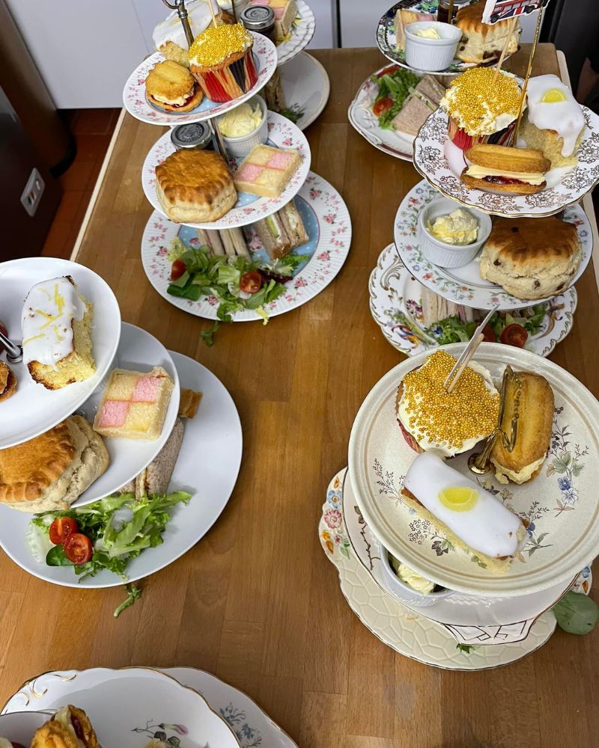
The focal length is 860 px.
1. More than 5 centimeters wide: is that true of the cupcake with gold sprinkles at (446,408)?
yes
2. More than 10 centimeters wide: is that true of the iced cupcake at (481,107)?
no
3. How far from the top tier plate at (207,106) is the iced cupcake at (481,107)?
27.0 centimeters
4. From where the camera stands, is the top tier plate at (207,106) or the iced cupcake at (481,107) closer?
the iced cupcake
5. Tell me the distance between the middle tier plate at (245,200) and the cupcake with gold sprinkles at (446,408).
37.1 centimeters
